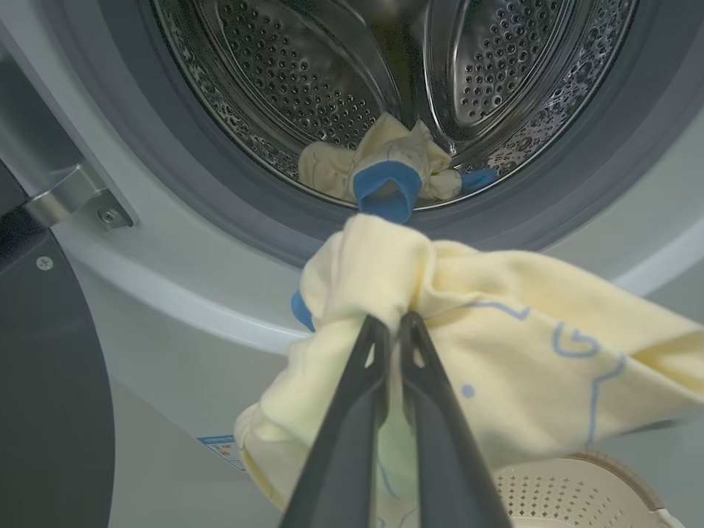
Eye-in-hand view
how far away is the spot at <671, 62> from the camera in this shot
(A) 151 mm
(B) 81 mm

A

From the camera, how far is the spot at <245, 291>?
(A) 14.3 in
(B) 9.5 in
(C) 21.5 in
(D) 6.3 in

B

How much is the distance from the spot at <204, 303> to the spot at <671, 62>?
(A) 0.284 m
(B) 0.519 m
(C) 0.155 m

A

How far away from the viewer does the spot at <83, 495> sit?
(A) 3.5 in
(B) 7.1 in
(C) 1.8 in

B

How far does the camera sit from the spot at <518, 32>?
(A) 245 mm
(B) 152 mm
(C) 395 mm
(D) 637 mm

C

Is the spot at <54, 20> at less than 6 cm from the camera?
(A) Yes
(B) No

B

